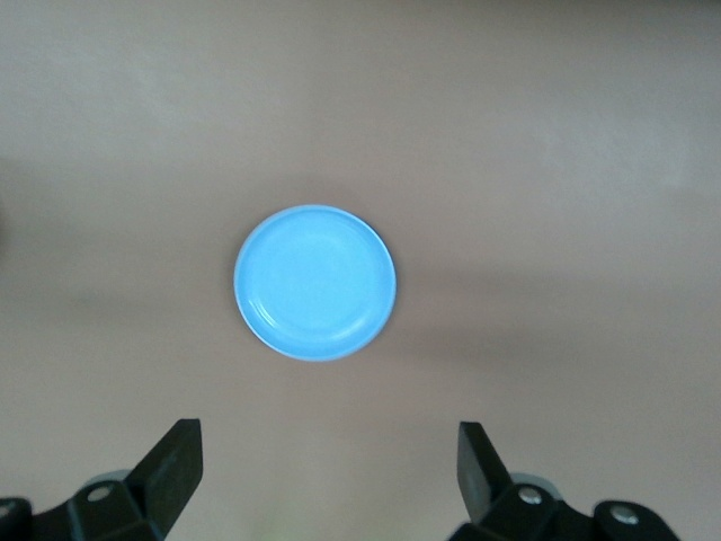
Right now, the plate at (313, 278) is 403 millimetres from the gripper tips.
